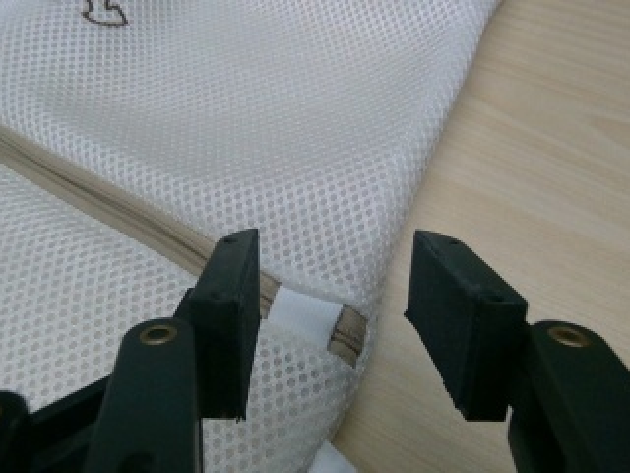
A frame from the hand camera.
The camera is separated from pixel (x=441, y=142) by 19.6 centimetres.
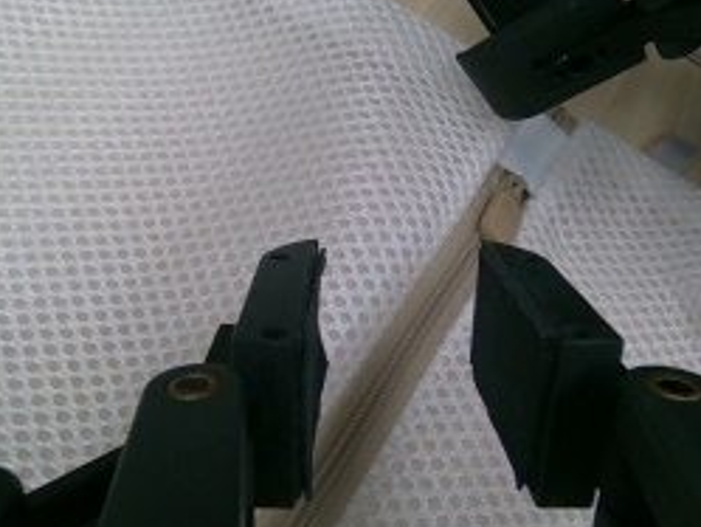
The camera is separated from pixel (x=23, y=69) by 16.9 centimetres.
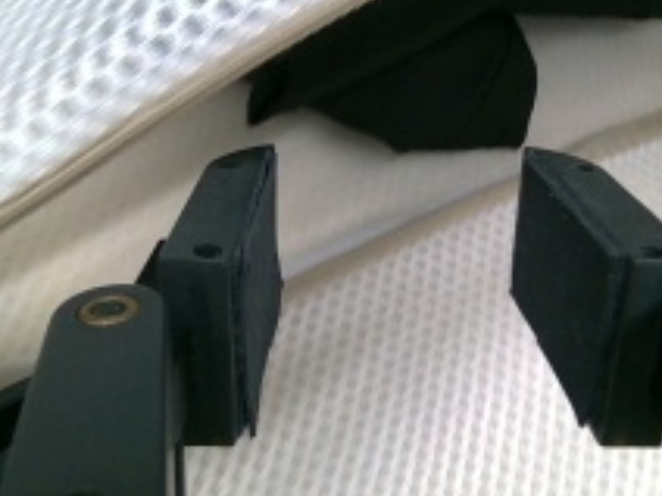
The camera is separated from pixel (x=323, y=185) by 17.1 centimetres.
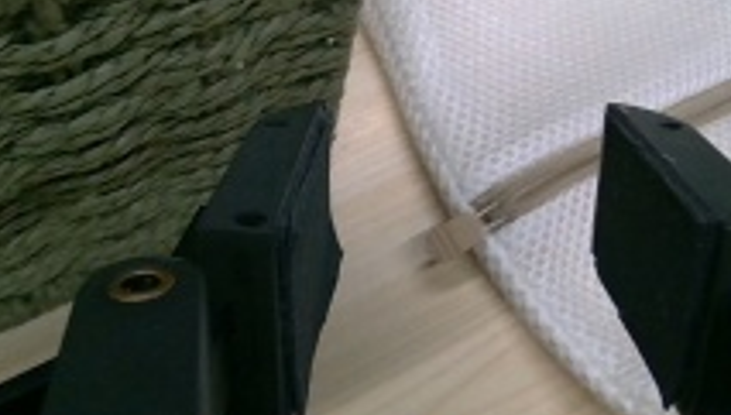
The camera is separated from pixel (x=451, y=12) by 25.1 centimetres.
